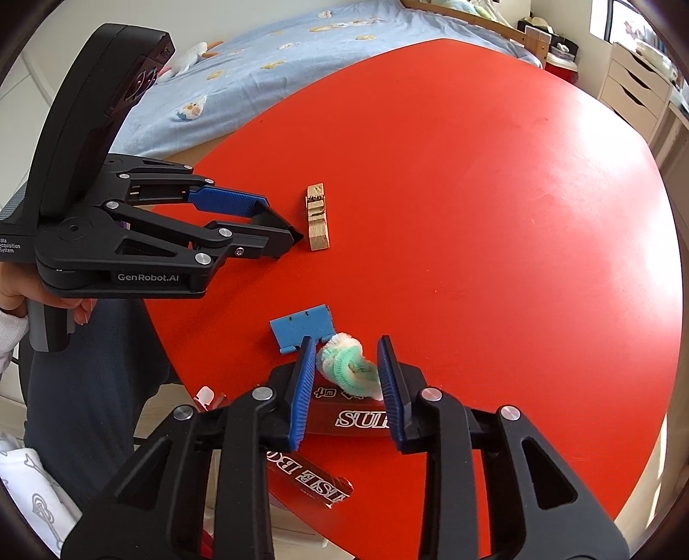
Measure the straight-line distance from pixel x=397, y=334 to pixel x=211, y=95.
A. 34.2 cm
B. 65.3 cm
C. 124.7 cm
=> B
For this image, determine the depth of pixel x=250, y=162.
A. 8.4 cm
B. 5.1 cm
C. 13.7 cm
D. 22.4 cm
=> D
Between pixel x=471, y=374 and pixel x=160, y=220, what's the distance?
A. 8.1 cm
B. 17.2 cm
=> B
